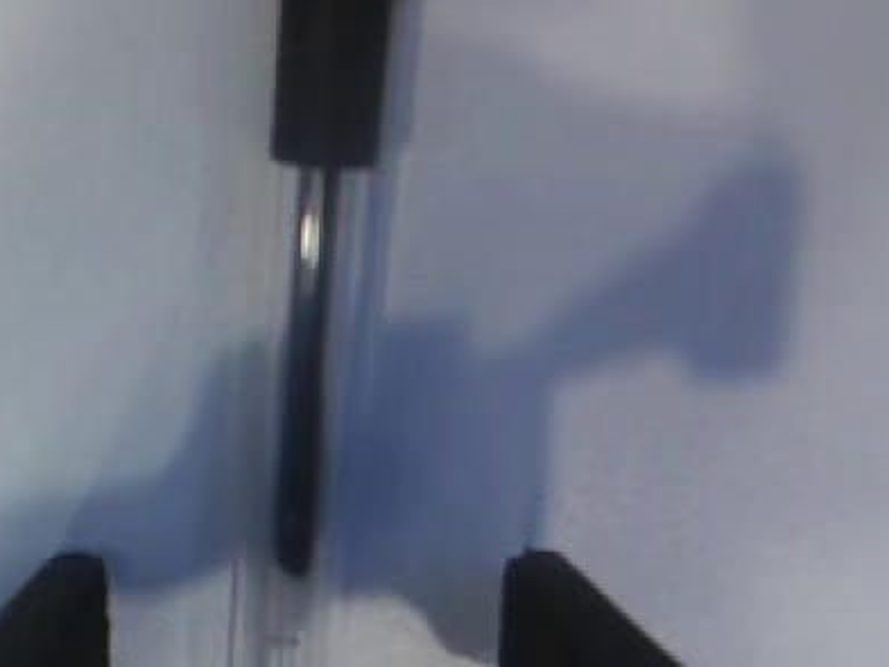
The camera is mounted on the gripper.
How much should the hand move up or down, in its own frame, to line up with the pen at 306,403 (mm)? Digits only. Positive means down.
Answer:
-27
